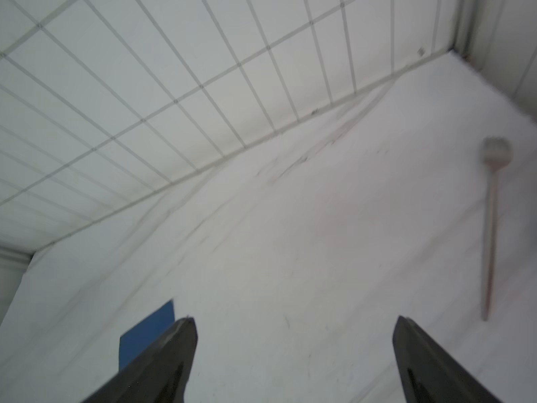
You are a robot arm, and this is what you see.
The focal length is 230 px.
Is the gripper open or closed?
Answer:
The gripper is open, with a wide gap between its two fingers.
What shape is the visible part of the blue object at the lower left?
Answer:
It looks flat and four-sided, roughly like a rectangle.
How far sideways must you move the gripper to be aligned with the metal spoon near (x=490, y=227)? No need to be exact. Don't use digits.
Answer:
Two hundred thirty millimetres right
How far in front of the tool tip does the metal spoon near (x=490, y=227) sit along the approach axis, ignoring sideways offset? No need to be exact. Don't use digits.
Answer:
One hundred sixty-six millimetres
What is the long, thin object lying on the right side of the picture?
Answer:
It looks like a spoon.
